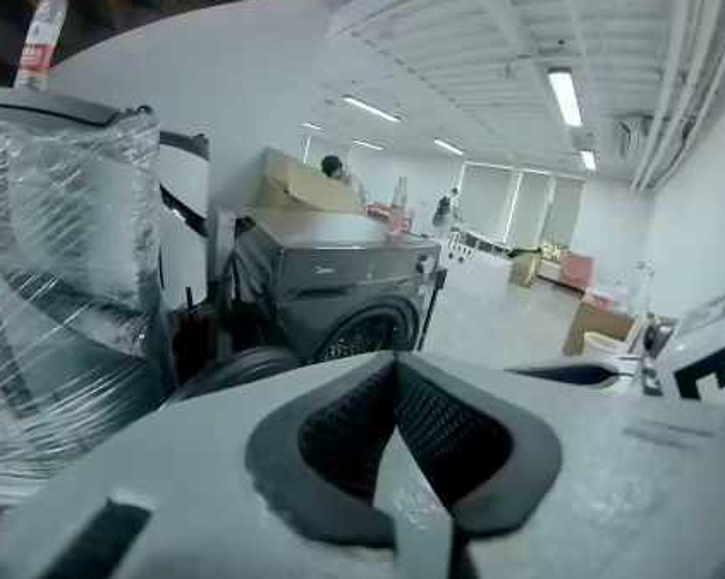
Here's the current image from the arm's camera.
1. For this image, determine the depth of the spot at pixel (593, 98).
1.48 meters
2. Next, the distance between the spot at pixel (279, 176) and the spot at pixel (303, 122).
0.71 meters
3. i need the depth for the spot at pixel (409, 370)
0.10 meters
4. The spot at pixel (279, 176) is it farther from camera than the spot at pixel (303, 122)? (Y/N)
N
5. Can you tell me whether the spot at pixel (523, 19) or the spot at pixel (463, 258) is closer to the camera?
The spot at pixel (523, 19)
